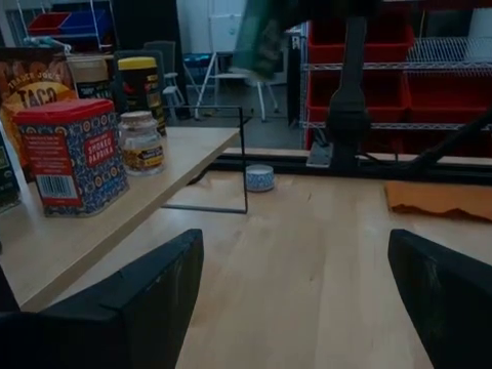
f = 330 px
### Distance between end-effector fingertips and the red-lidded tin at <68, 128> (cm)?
20.8 cm away.

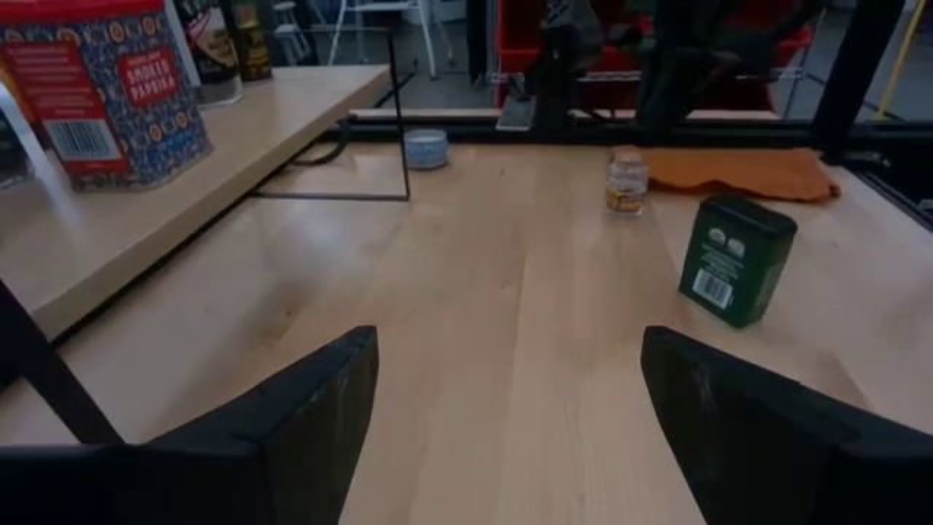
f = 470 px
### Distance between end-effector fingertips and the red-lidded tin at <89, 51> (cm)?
22.5 cm away.

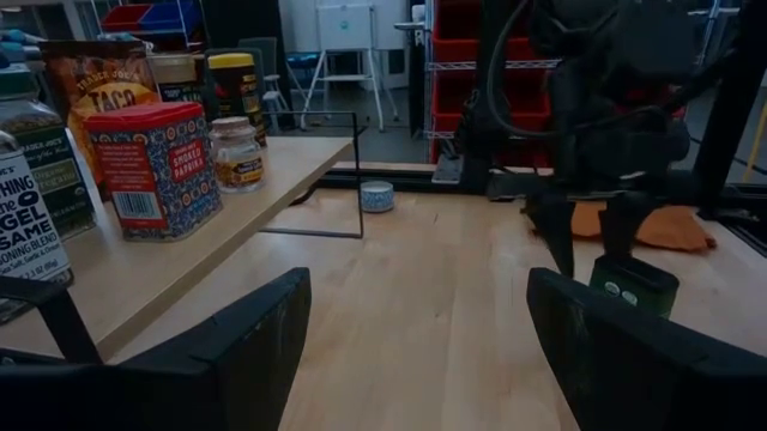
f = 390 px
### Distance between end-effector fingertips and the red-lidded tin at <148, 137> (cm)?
20.8 cm away.

